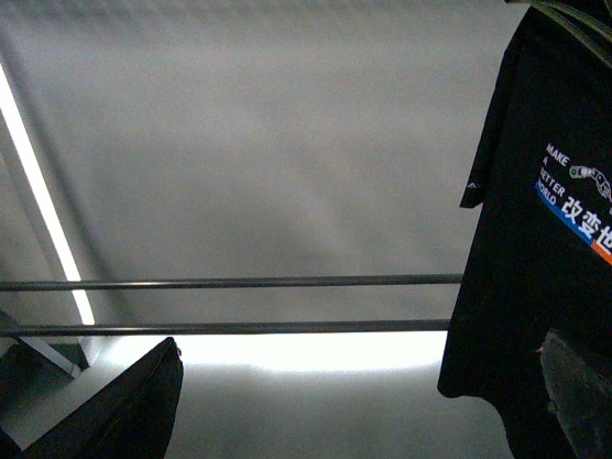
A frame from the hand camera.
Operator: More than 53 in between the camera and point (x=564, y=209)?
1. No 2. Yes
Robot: 1.
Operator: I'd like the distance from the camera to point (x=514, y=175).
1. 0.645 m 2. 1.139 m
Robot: 1.
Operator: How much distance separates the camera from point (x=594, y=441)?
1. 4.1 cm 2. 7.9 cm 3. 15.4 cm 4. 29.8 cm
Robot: 2.
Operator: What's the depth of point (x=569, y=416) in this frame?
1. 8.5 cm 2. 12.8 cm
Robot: 1.
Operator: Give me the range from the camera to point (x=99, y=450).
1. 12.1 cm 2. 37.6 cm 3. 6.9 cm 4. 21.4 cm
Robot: 3.
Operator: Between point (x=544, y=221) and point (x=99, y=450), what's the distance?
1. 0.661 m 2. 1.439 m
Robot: 1.
